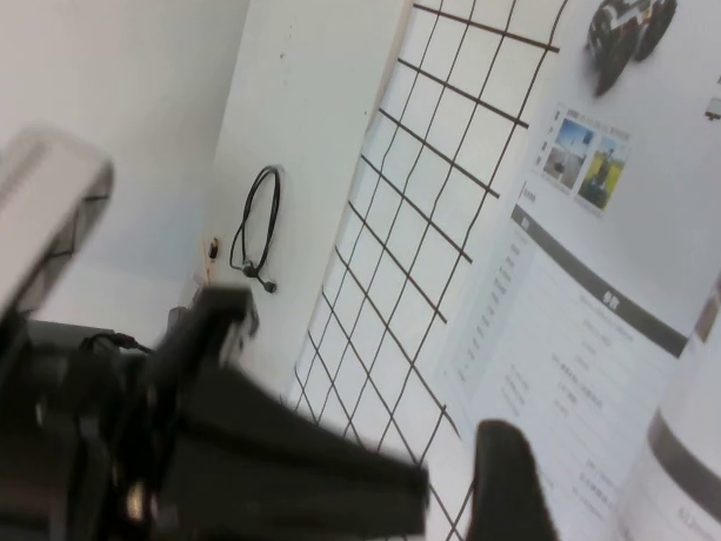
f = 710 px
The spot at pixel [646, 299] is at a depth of 286 mm.
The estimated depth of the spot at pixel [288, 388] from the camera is 673 mm.
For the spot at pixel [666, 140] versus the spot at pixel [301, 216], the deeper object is the spot at pixel [301, 216].
